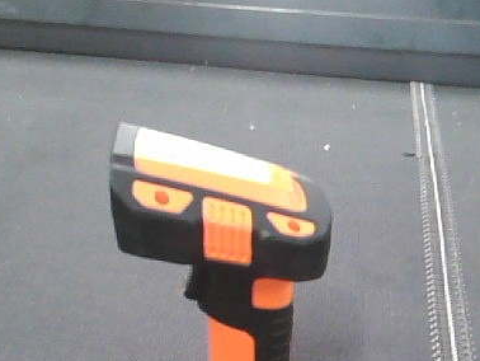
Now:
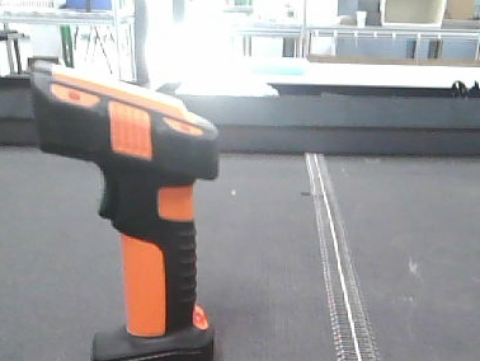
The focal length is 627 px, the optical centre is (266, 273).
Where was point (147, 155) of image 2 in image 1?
[246, 261]
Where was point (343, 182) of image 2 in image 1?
[454, 135]
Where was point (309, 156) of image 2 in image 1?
[415, 89]
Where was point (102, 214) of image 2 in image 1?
[188, 295]
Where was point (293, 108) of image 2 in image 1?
[404, 27]
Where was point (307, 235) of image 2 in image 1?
[410, 225]
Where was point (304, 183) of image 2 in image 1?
[408, 136]
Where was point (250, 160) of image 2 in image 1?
[347, 92]
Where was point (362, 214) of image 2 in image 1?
[475, 192]
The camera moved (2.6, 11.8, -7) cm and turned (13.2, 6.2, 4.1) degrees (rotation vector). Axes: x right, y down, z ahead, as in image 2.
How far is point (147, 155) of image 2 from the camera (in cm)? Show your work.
In image 1: (246, 261)
Lens distortion: small
With the camera's turn undone = (246, 261) rotated by (-13.2, -6.2, -4.1) degrees = (181, 412)
Shift in y = 412 − 155 = 257 px
Pixels from centre = 412 − 273 = 139 px
Depth = (focal length × move down − pixels from centre × move ahead) ÷ shift = (627 × 11.8 − 139 × (-7)) ÷ 257 = (7398.6 − (-973)) ÷ 257 = 8371.6 ÷ 257 = 32.6 cm
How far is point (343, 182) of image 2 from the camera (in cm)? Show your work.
In image 1: (454, 135)
Lens distortion: small
With the camera's turn undone = (454, 135) rotated by (-13.2, -6.2, -4.1) degrees = (373, 273)
Shift in y = 273 − 182 = 91 px
Pixels from centre = 273 − 273 = 0 px
Depth = (focal length × move down − pixels from centre × move ahead) ÷ shift = (627 × 11.8 − 0 × (-7)) ÷ 91 = (7398.6 − 0) ÷ 91 = 7398.6 ÷ 91 = 81.3 cm
